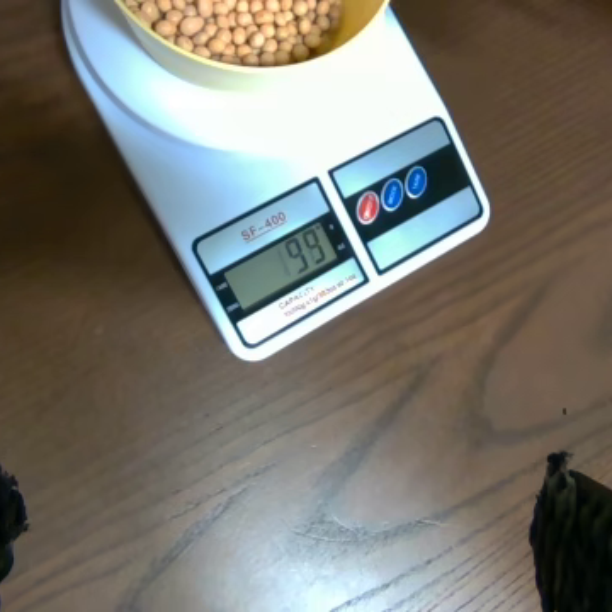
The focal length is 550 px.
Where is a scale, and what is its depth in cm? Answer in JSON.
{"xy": [308, 203], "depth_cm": 25.4}
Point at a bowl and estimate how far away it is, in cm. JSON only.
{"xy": [206, 73], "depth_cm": 20.1}
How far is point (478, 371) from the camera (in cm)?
28.8
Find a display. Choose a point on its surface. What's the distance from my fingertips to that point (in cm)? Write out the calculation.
Where the fingertips would meet: pixel (277, 501), depth ≈ 9.5 cm
Display: pixel (301, 254), depth ≈ 25.4 cm
Ahead = object depth - fingertip depth = 25.4 - 9.5 = 15.9 cm
Right of the fingertips ≈ 1.0 cm
Down from the fingertips ≈ -5.8 cm
Total distance = √(ahead² + right² + down²) = √(15.9² + 1.0² + (-5.8)²) = 17.0 cm
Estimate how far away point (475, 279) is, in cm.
29.2
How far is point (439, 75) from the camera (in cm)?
30.0
